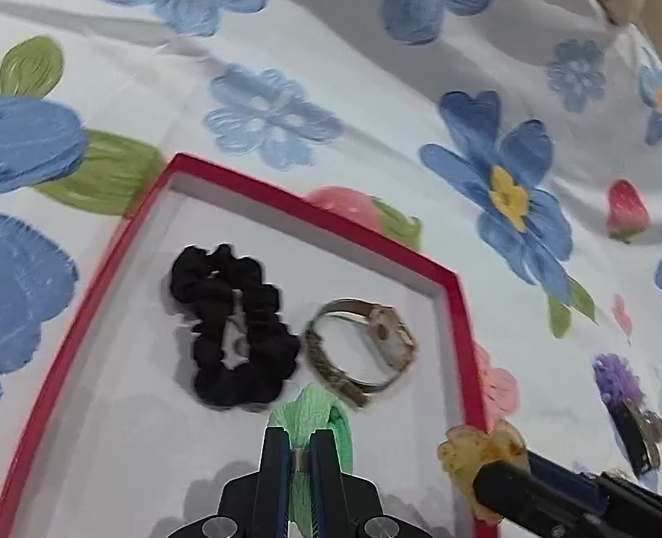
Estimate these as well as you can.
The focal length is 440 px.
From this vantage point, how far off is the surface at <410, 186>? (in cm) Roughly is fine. The surface at <410, 186> sits about 38 centimetres away.
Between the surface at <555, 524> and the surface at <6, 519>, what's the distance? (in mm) Estimated: 189 millimetres.
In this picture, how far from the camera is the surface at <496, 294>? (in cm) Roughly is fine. I'd say 37 centimetres.
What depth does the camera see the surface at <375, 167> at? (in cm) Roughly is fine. It's roughly 37 centimetres from the lens.
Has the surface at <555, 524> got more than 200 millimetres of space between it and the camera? No.
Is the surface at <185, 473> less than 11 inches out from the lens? Yes.
